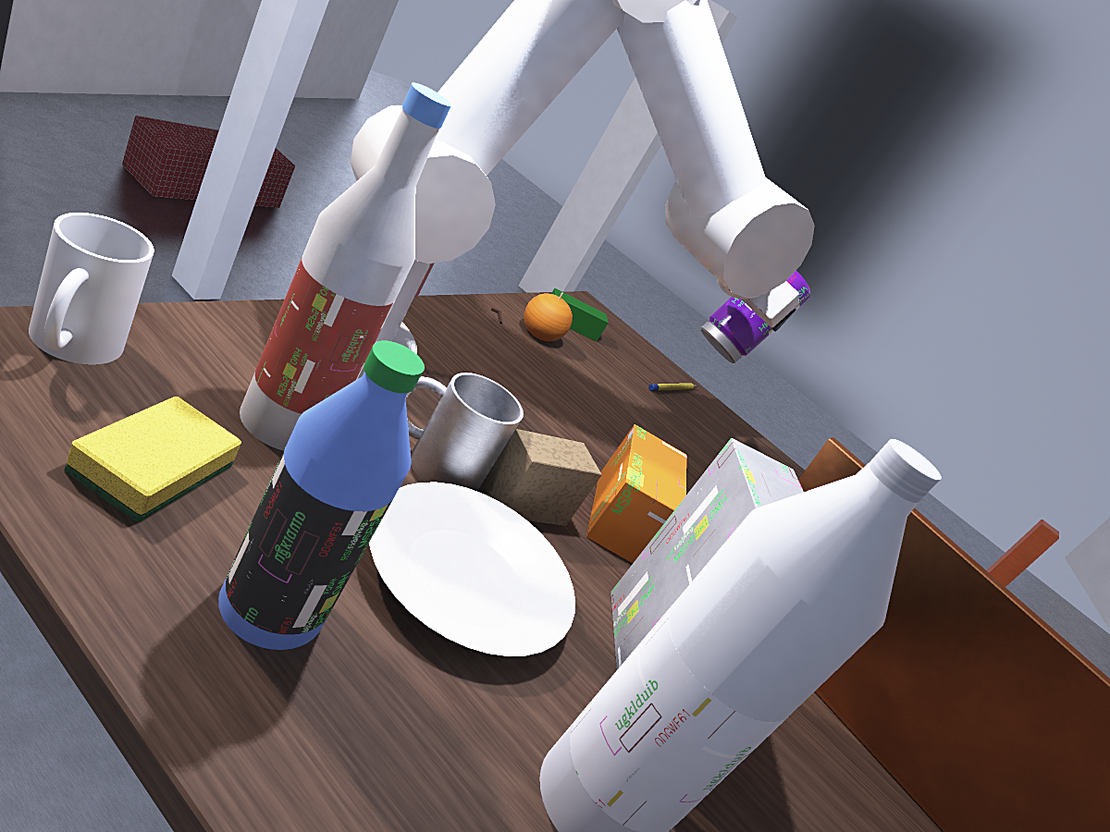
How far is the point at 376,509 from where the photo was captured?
17.81 inches

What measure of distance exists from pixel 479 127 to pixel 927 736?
0.651 m

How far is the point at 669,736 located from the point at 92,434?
413 mm

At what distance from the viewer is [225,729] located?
438 mm

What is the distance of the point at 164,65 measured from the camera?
357.7cm

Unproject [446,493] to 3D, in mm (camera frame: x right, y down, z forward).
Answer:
(-94, 67, 681)

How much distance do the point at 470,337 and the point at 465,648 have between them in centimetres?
50.0

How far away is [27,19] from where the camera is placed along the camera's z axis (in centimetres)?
284.3

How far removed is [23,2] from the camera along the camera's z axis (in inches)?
109.87

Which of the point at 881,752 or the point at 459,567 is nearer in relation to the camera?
the point at 459,567

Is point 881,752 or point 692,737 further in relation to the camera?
point 881,752

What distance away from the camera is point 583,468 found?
72.9 centimetres

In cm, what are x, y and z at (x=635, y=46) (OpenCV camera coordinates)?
(7.0, -32.4, 69.3)

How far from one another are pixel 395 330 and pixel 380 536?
0.878 ft

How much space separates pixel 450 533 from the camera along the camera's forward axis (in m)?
0.664

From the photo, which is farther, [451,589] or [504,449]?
[504,449]

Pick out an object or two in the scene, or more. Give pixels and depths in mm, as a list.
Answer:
- plate (474, 569): 643 mm
- mug (89, 288): 574 mm

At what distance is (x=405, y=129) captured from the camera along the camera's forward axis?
0.543 meters
